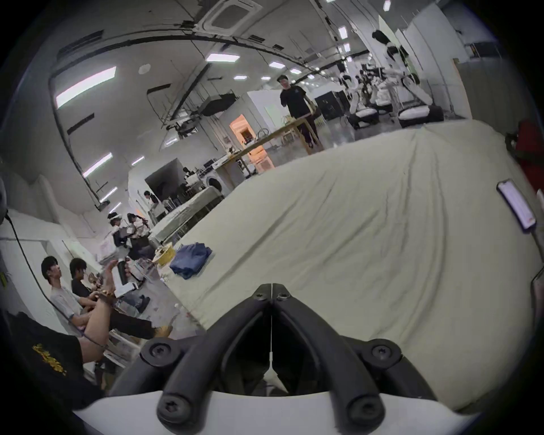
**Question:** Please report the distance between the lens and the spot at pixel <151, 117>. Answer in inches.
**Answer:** about 204.9 inches

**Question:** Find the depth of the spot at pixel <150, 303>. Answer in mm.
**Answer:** about 1628 millimetres

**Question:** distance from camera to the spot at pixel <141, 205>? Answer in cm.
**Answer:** about 549.5 centimetres

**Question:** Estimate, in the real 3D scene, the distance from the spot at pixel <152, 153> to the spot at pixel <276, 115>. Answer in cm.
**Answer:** about 617.3 centimetres

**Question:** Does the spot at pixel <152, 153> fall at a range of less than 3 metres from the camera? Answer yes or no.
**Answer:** no

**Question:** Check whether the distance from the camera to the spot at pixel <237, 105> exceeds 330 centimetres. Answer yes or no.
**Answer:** yes

